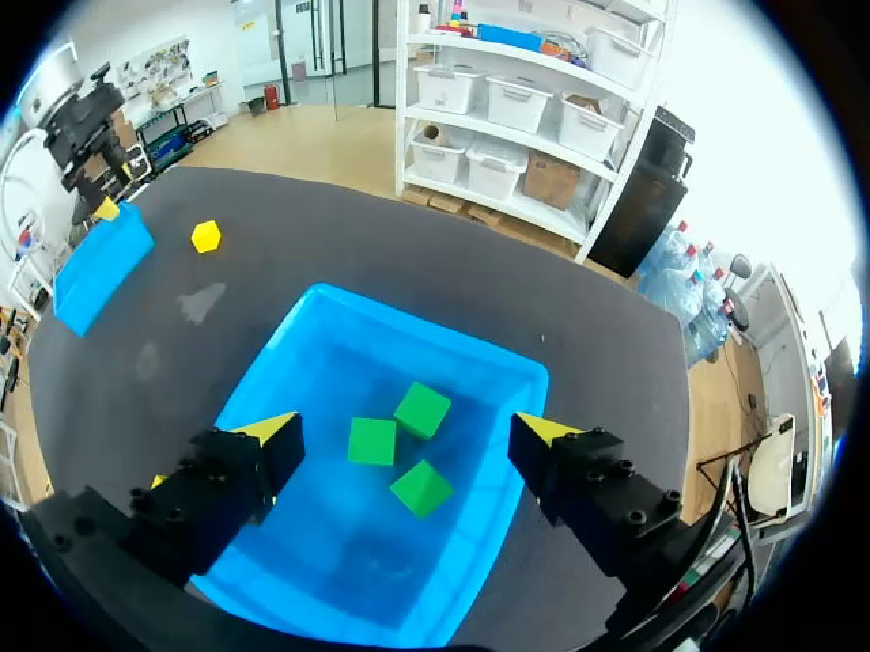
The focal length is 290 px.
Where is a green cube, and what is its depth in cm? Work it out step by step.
Location: (422, 410)
Edge pixels: (403, 400), (440, 423)
Span in the image = √((440 - 403)² + (423 - 400)²) = 44 px
Physical span ≈ 2.9 cm
Depth = focal length × physical span / span in the image = 290 × 2.9 / 44 = 19.1 cm
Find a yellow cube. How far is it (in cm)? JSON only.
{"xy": [207, 234], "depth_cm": 29.7}
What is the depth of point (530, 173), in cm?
128.0
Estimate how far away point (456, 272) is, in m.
0.301
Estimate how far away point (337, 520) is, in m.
0.161
